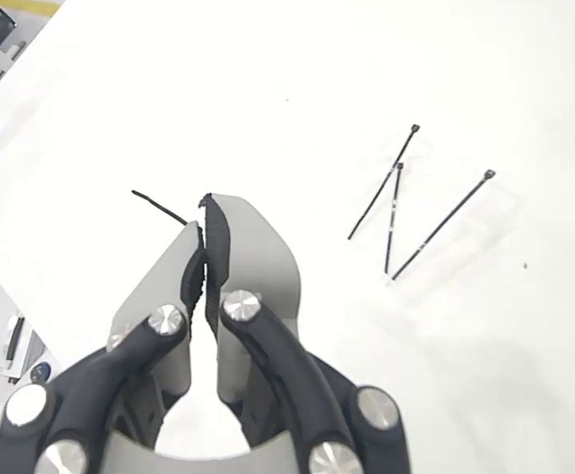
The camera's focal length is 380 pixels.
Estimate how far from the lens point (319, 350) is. 28.4 cm
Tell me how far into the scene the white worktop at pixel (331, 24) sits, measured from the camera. 39.1 cm
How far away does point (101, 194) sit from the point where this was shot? 39.2 cm
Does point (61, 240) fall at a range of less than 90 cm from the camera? Yes
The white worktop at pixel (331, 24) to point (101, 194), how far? 31.7 cm
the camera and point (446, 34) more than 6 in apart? Yes
